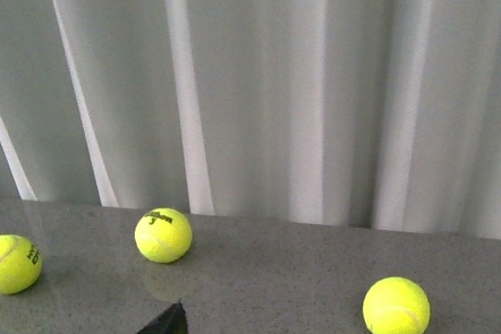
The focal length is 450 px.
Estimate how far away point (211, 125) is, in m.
0.61
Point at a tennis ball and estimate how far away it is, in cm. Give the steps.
Pixel: (396, 307)
Opposite edges: (372, 286), (419, 333)
Size in the image = √((419 - 372)² + (333 - 286)²) = 66 px
Real size ≈ 6.5 cm
Depth = focal length · real size / size in the image = 450 · 6.5 / 66 = 44.3 cm
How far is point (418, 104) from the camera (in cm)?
55.2
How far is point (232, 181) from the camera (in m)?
0.67
